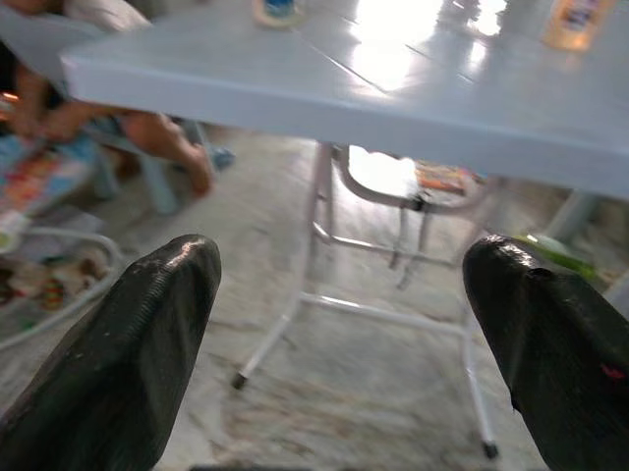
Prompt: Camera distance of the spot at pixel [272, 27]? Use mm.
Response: Roughly 473 millimetres from the viewpoint.

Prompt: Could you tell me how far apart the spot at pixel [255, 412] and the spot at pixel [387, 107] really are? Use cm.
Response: approx 77.9 centimetres

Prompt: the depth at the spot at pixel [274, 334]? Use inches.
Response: 39.6 inches or so.

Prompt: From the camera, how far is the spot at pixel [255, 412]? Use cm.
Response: Depth: 88.3 centimetres.

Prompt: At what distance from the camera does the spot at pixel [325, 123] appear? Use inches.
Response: Looks like 12.6 inches.

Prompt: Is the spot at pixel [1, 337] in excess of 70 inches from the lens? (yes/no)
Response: No

